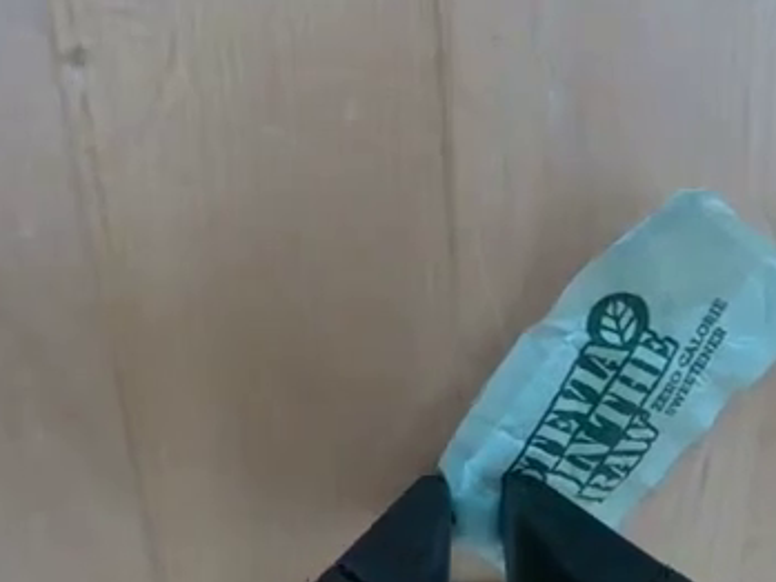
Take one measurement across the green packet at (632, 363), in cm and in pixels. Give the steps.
Actual size ~ 5.6 cm
Endpoints: (463, 542), (757, 233)
Apparent size = sqrt((757 - 463)**2 + (542 - 233)**2) = 427 px
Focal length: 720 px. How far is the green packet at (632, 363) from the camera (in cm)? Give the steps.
Depth = focal length * actual size / apparent size = 720 * 5.6 / 427 = 9.4 cm
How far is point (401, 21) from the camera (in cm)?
8.3
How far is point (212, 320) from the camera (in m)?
0.093
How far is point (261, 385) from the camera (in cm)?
9.6
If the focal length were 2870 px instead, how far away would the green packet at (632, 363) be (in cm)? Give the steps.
Depth = focal length * actual size / apparent size = 2870 * 5.6 / 427 = 37.6 cm
